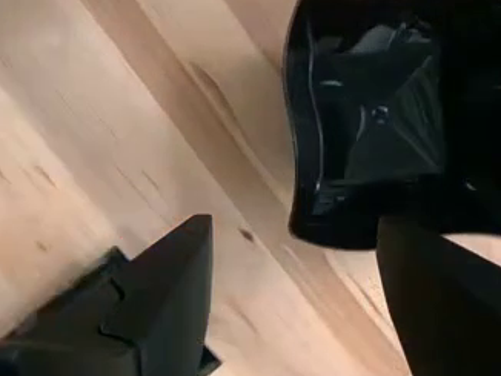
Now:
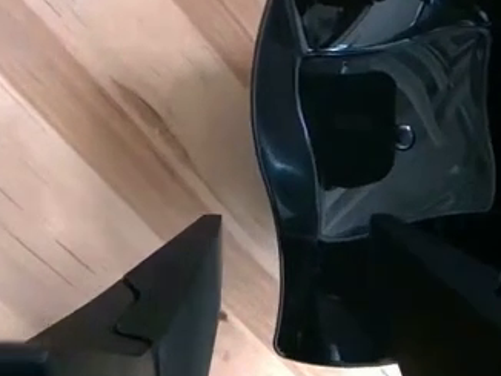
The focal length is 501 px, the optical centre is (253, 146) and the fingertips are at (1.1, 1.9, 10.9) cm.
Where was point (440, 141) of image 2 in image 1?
[408, 120]
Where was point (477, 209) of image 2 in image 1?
[435, 171]
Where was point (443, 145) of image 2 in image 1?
[409, 122]
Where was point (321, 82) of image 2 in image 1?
[327, 73]
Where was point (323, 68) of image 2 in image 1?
[328, 64]
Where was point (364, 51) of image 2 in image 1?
[357, 54]
